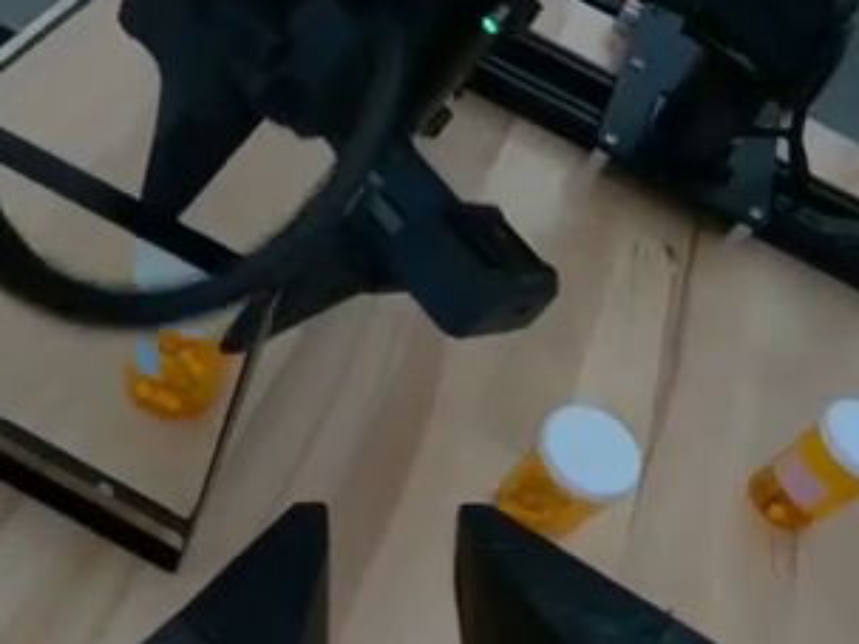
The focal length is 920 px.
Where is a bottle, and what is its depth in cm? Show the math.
Pixel: (843, 458)
Opposite edges: (799, 436), (854, 498)
Apparent size = sqrt((854 - 799)^2 + (498 - 436)^2) = 83 px
Real size ≈ 3.8 cm
Distance from the camera = focal length * real size / apparent size = 920 * 3.8 / 83 = 42.1 cm
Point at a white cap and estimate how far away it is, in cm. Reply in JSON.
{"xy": [585, 441], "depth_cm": 39.5}
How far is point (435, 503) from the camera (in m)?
0.435
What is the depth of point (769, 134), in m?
0.605
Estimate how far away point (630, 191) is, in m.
0.620
